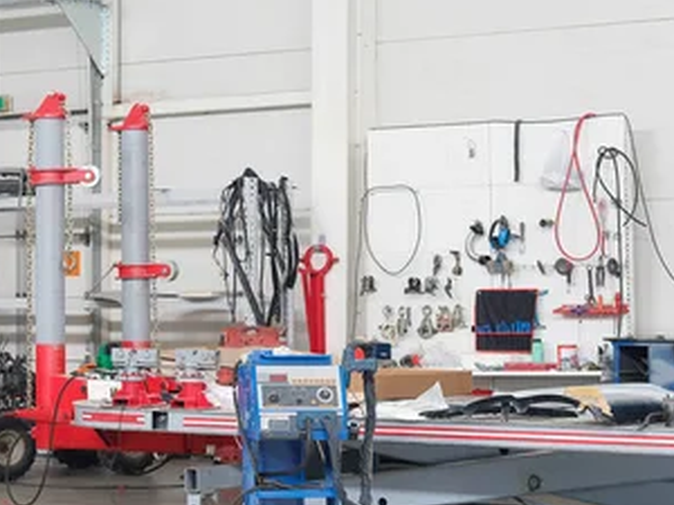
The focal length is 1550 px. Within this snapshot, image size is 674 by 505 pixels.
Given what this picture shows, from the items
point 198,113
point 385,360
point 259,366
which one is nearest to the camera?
point 259,366

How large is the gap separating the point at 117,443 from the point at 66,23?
16.1 ft

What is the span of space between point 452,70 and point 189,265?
89.6 inches

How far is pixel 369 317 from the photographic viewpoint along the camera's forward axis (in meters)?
9.94

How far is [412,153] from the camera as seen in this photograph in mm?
9770

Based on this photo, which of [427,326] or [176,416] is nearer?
[176,416]

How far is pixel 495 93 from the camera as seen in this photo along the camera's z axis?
998 centimetres

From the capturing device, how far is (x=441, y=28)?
33.3 ft

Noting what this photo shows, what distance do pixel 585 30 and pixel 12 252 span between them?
4450 mm

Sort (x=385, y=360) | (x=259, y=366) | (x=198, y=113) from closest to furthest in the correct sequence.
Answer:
(x=259, y=366) → (x=385, y=360) → (x=198, y=113)

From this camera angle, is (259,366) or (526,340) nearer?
(259,366)

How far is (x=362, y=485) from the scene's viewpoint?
5723 millimetres

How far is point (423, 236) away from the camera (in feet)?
31.9

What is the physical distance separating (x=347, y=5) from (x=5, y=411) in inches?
133

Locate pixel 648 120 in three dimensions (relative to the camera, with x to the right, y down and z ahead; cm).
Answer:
(189, -80, 952)

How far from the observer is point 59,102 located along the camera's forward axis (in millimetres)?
7937

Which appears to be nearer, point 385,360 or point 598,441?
point 598,441

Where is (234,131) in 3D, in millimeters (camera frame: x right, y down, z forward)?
(-705, -835, 10682)

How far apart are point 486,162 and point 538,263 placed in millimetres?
705

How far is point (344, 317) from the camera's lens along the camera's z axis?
9836 millimetres

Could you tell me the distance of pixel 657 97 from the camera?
950 cm

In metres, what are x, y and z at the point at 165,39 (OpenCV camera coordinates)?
(-1.22, -1.51, 11.00)

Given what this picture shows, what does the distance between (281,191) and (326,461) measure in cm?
453
